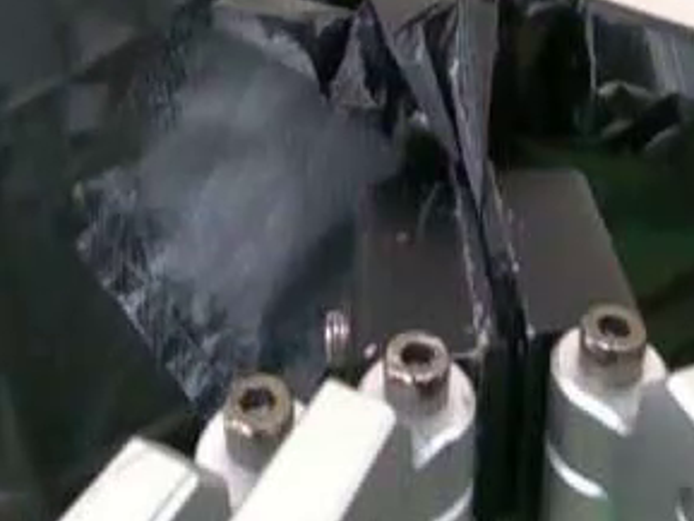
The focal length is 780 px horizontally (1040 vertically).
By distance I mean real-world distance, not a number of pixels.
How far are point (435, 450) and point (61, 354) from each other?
288mm

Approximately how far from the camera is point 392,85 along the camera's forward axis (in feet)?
0.396

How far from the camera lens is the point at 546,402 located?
99 millimetres

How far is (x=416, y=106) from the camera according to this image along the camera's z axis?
118mm

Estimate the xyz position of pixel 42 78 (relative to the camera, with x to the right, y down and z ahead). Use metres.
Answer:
(-0.123, -0.055, 0.313)

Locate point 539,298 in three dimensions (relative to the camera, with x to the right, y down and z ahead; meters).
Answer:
(0.025, 0.004, 0.100)

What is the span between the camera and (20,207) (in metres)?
0.324

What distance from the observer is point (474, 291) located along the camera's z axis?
0.104 meters

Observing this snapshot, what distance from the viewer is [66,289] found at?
33.4cm

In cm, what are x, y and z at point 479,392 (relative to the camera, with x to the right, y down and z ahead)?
(1.6, 1.2, 9.8)

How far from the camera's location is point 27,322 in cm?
34.0

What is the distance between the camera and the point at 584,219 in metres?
0.112

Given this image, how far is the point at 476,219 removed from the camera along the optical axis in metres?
0.113
